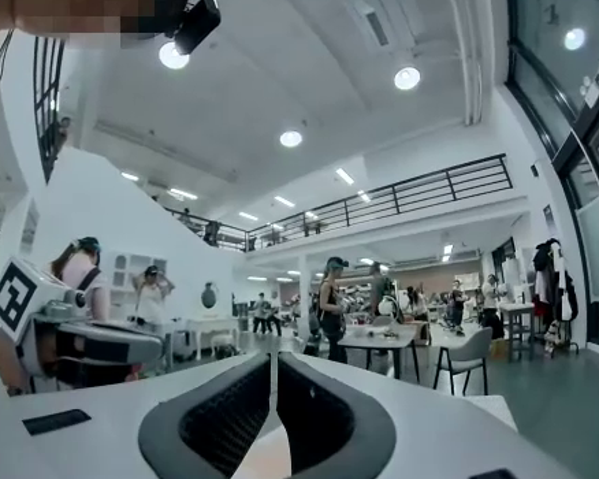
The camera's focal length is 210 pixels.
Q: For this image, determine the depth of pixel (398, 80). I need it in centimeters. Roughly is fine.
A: 342 cm
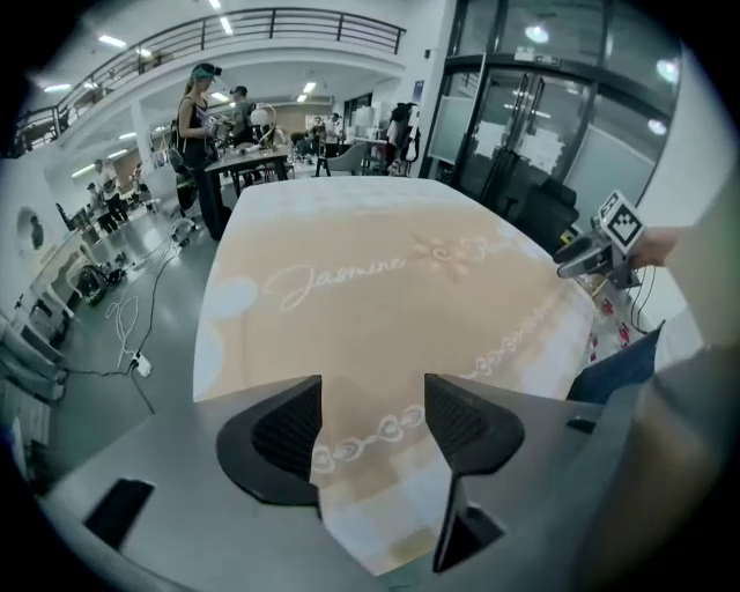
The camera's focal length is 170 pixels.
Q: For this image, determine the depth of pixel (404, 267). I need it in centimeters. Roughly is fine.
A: 24 cm
